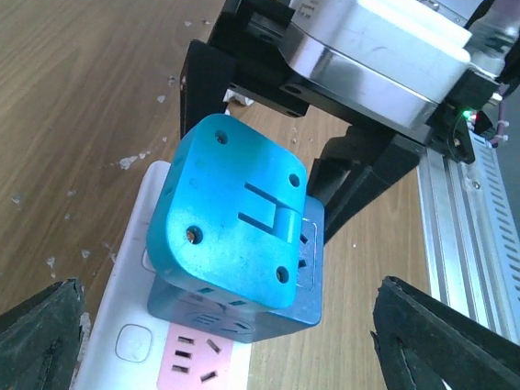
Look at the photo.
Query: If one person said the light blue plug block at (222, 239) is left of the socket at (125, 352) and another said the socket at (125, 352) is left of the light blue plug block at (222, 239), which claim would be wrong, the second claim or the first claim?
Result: the first claim
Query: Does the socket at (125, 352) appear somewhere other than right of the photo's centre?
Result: yes
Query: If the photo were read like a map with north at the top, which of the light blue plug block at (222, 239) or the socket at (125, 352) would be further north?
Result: the light blue plug block
